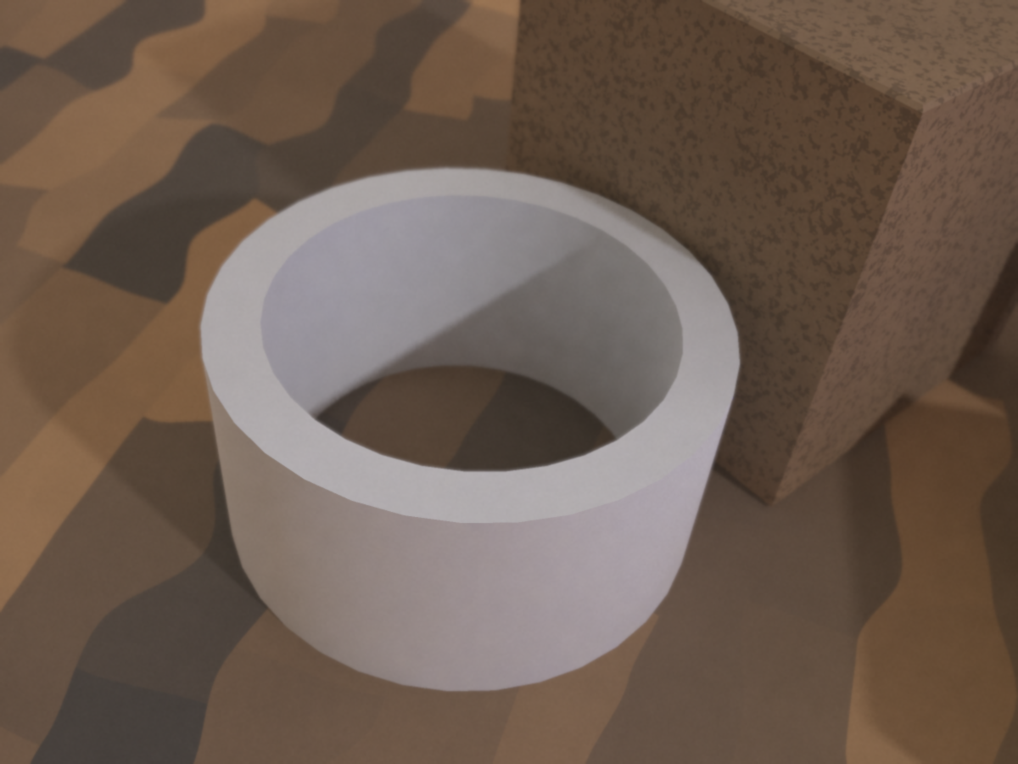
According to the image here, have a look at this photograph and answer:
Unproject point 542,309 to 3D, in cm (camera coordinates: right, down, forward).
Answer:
(0.7, -1.6, 23.6)

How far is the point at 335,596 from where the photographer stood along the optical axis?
0.586 feet

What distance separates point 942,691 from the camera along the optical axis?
7.79 inches

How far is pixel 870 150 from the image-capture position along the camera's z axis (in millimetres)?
171

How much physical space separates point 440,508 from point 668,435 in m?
0.040

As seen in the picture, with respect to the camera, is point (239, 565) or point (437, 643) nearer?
point (437, 643)

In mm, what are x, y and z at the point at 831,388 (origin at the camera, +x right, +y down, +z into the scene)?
(63, 1, 208)

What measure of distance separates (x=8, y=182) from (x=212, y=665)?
169 mm

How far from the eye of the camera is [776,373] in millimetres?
209

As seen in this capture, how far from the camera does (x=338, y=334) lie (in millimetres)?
229

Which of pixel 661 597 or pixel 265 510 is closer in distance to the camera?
pixel 265 510

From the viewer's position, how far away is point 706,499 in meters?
0.228

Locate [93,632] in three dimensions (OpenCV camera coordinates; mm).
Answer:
(-76, 46, 193)

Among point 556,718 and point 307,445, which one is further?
point 556,718

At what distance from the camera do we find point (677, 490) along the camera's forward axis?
0.175 metres

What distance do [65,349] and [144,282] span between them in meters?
0.029

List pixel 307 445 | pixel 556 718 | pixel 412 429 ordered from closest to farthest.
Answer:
pixel 307 445
pixel 556 718
pixel 412 429

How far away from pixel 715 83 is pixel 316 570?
11.1 centimetres

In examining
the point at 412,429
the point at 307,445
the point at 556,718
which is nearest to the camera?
the point at 307,445

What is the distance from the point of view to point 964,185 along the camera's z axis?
0.629ft

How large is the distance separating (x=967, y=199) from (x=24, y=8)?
0.319 metres

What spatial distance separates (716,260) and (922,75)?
0.053m

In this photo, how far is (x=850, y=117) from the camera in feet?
0.564
